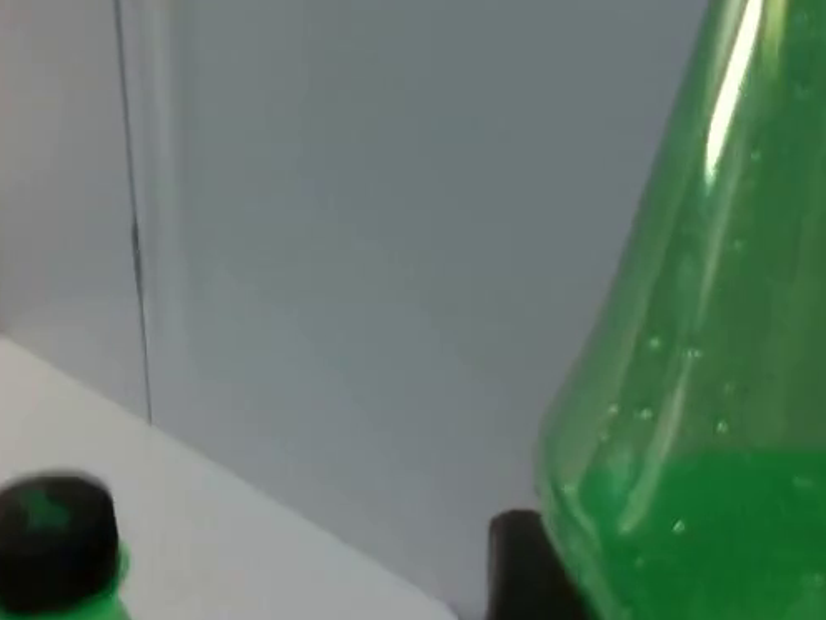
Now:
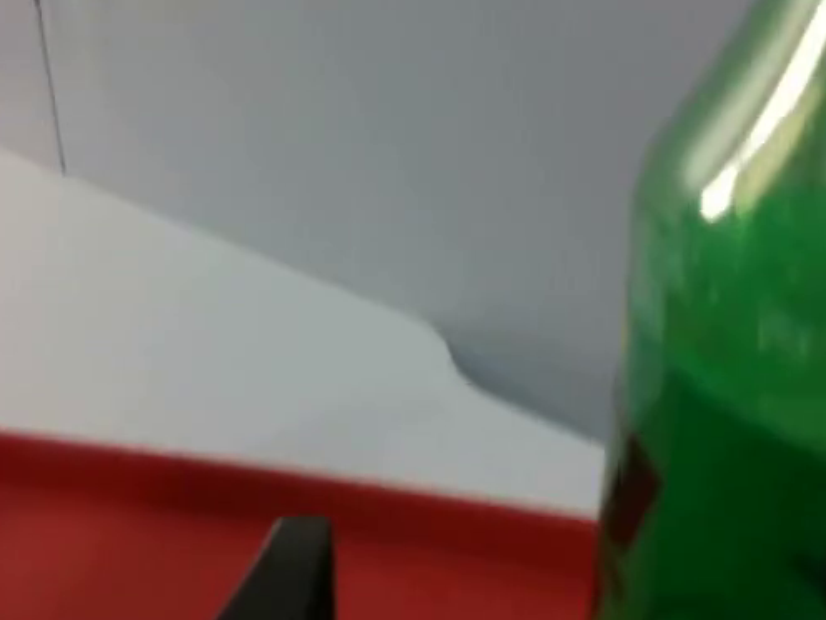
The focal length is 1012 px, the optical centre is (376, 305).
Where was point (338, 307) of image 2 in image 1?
[376, 585]
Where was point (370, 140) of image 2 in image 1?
[404, 470]
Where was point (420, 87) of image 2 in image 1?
[443, 447]
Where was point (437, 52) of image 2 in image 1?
[456, 429]
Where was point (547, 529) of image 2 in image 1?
out of view
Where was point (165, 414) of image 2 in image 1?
out of view
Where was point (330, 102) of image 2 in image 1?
[375, 438]
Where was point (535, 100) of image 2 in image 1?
[527, 478]
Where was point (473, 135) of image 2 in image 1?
[482, 488]
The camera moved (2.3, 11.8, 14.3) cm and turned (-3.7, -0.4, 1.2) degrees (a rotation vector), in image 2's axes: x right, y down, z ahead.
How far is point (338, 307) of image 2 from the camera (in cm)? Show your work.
In image 1: (376, 585)
Lens distortion: small
Corrected for the turn = (376, 585) rotated by (3.7, 0.4, -1.2) degrees = (388, 516)
Disparity in y = 516 - 307 = 209 px
Pixels from centre = 516 - 305 = 211 px
Depth = (focal length · move down - pixels from centre · move ahead) / disparity = (1012 · 11.8 - 211 · 14.3) / 209 = (11941.6 - 3017.3) / 209 = 8924.3 / 209 = 42.7 cm
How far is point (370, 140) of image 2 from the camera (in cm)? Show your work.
In image 1: (404, 470)
Lens distortion: small
Corrected for the turn = (404, 470) rotated by (3.7, 0.4, -1.2) degrees = (414, 403)
Disparity in y = 403 - 140 = 263 px
Pixels from centre = 403 - 305 = 98 px
Depth = (focal length · move down - pixels from centre · move ahead) / disparity = (1012 · 11.8 - 98 · 14.3) / 263 = (11941.6 - 1401.4) / 263 = 10540.2 / 263 = 40.1 cm
